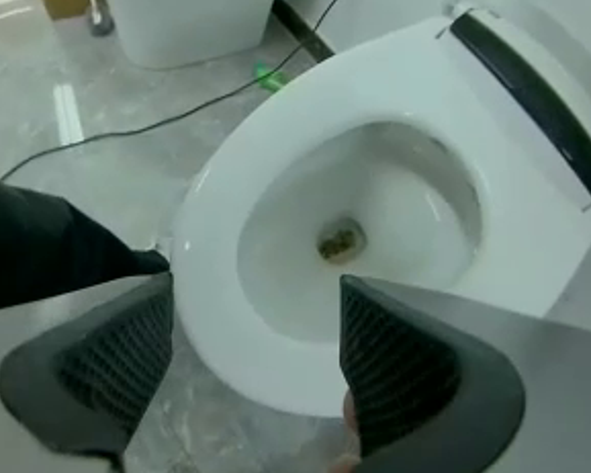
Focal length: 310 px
**what is distance of the point at (78, 158) to the camera**
Roughly 24.6 inches.

**How much distance separates the camera from the open bowl located at (205, 228)?**
Roughly 10.8 inches.

**What's the distance from my viewpoint to the point at (401, 189)?**
Roughly 20.2 inches.

**What is the depth value of the point at (369, 170)?**
Roughly 20.2 inches.

